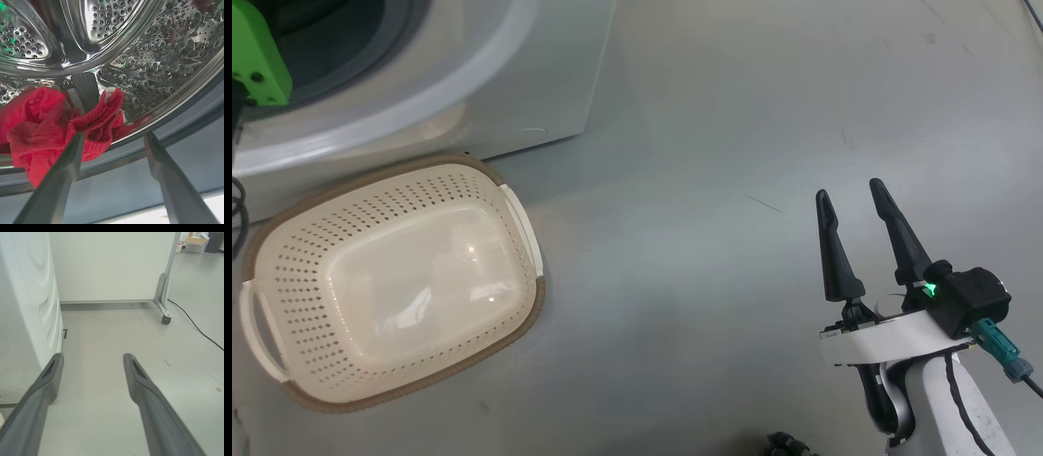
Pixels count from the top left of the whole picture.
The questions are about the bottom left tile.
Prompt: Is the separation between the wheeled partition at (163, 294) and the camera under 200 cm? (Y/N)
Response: Y

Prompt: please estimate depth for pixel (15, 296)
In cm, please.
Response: 22.1 cm

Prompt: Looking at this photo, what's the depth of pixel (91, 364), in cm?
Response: 62.0 cm

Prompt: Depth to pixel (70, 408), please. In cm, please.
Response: 46.9 cm

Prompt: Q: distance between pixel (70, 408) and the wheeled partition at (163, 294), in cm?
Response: 80.7 cm

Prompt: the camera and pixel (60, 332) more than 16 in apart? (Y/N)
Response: Y

